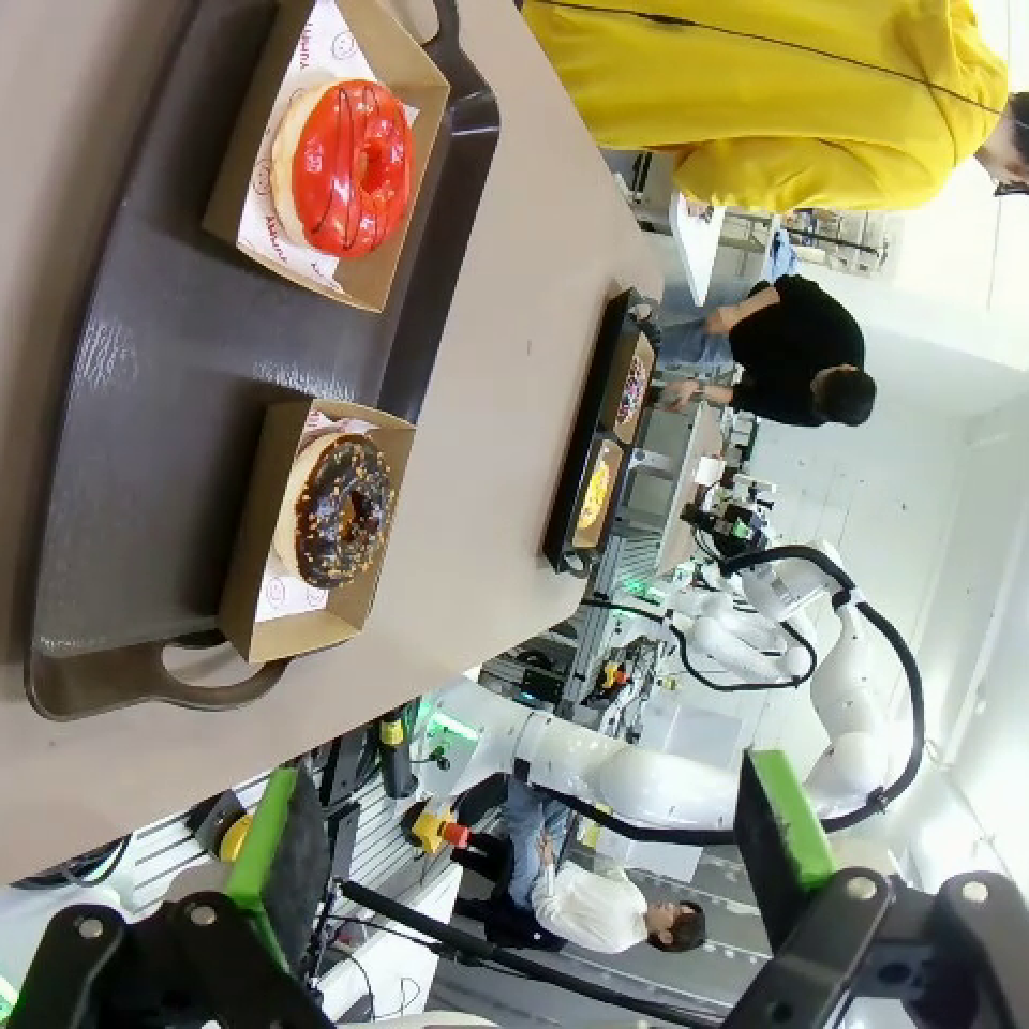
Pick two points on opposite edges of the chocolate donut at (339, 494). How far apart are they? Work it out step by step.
True size ≈ 8.9 cm
Edge pixels: (316, 586), (356, 437)
Size in the image = √((356 − 316)² + (586 − 437)²) = 154 px
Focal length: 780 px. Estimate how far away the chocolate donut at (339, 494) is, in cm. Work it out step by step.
Depth = focal length × true size ÷ size in the image = 780 × 8.9 ÷ 154 = 45.1 cm
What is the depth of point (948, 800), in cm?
360.0
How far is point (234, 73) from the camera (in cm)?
29.5
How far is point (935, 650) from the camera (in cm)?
452.6
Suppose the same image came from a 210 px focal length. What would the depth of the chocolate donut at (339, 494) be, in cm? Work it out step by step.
Depth = focal length × true size ÷ size in the image = 210 × 8.9 ÷ 154 = 12.1 cm
